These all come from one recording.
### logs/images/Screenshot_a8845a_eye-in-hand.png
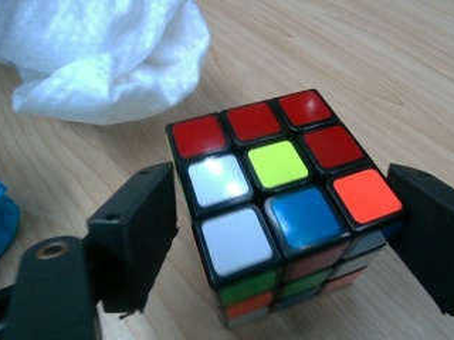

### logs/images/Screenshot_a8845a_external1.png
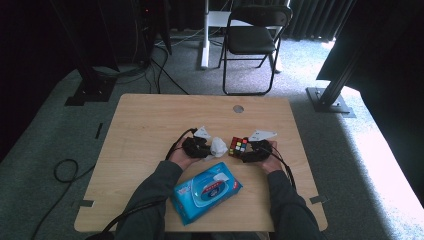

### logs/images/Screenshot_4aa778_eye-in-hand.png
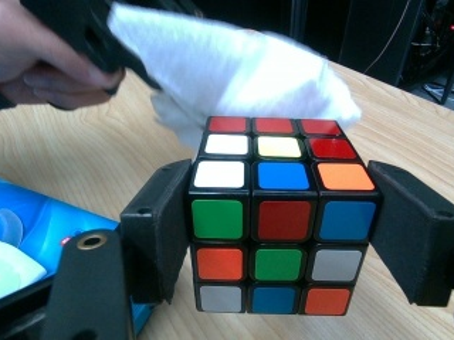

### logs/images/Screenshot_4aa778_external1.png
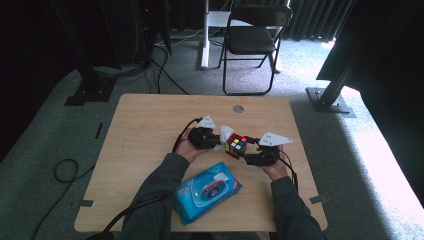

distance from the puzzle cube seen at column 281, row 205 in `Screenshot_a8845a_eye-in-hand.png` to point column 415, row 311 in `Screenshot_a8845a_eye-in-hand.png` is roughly 86 mm
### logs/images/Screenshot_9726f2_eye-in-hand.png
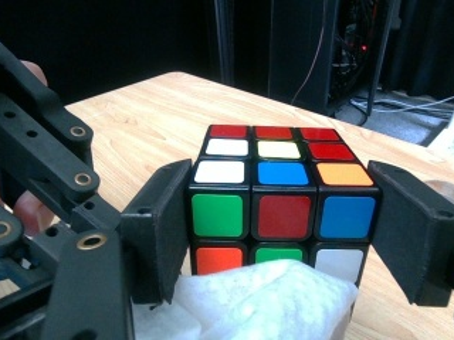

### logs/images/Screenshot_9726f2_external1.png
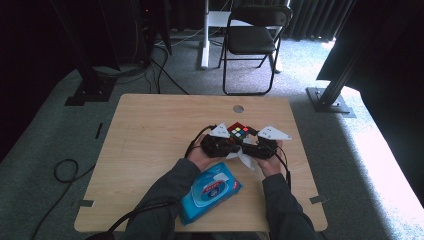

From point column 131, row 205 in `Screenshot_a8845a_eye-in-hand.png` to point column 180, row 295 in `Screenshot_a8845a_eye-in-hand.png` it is 67 mm.
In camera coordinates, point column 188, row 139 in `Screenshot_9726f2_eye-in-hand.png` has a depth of 422 mm.
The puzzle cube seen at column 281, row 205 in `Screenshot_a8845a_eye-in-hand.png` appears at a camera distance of 73 mm.
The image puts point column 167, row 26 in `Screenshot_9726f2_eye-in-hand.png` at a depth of 1226 mm.
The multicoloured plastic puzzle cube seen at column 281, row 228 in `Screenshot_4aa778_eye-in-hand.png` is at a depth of 81 mm.
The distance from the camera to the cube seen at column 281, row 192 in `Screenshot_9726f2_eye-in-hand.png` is 76 mm.
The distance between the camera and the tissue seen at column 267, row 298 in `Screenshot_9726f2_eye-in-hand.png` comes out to 80 mm.
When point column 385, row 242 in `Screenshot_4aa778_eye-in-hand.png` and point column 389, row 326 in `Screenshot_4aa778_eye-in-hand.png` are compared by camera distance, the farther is point column 389, row 326 in `Screenshot_4aa778_eye-in-hand.png`.
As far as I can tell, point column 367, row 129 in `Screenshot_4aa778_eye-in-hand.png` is 341 mm from the camera.
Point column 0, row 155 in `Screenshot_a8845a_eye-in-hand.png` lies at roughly 170 mm from the camera.
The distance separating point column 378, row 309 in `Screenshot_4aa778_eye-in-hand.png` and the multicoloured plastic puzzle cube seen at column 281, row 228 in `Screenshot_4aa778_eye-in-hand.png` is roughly 150 mm.
